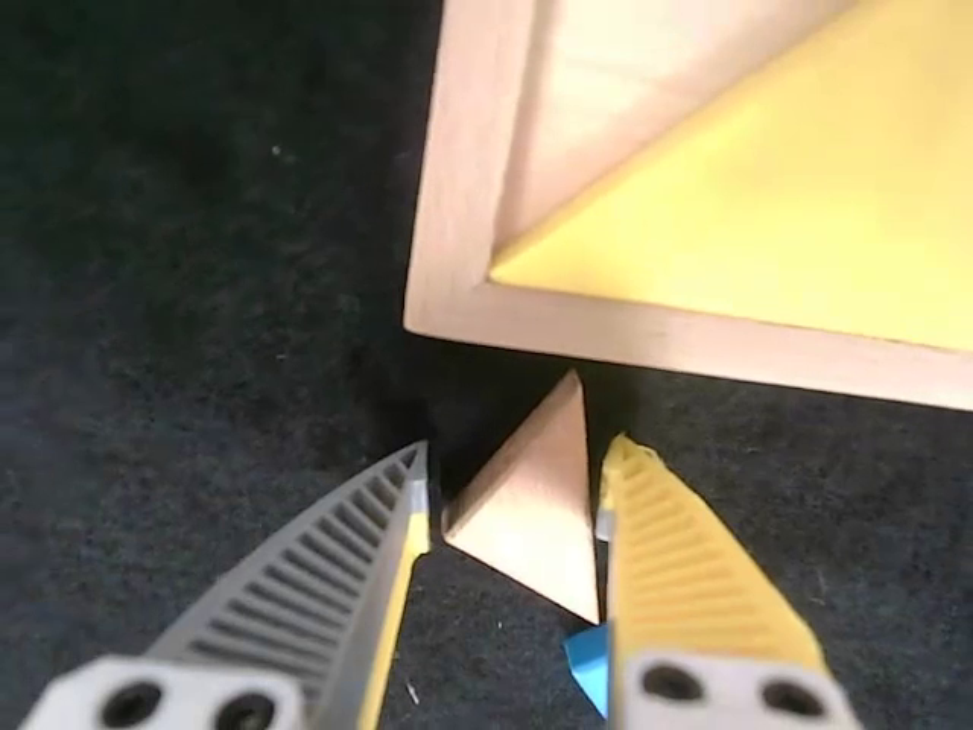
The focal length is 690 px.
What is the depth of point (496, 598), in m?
0.126
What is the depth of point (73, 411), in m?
0.110
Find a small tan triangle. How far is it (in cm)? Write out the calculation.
Position in the image: (522, 516)
Opposite edges: (449, 507), (587, 497)
Size in the image = √((587 - 449)² + (507 - 497)²) = 138 px
True size ≈ 2.3 cm
Distance = focal length · true size / size in the image = 690 · 2.3 / 138 = 11.5 cm
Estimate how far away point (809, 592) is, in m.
0.126
